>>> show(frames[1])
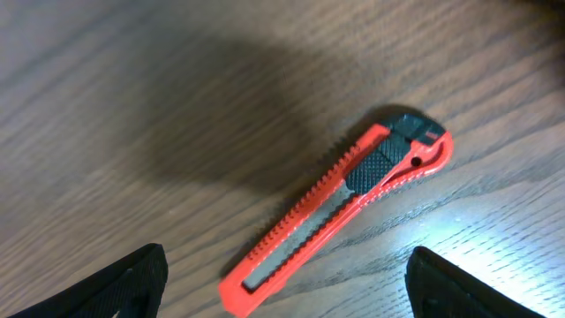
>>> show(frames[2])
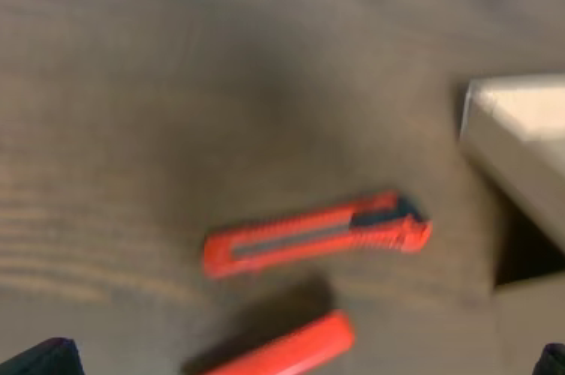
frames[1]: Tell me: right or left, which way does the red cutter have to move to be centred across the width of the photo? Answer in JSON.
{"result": "left"}
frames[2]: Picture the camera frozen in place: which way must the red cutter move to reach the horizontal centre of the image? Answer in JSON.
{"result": "left"}
